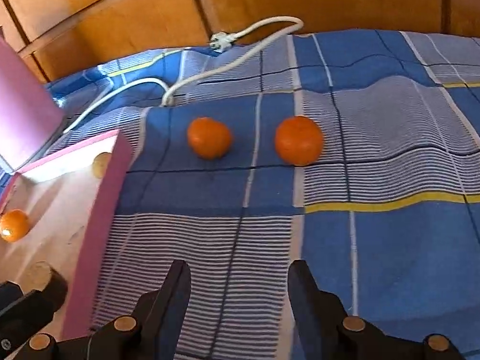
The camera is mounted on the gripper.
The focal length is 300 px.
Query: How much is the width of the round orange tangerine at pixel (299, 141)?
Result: 38 millimeters
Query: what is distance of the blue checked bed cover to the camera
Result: 163 millimeters
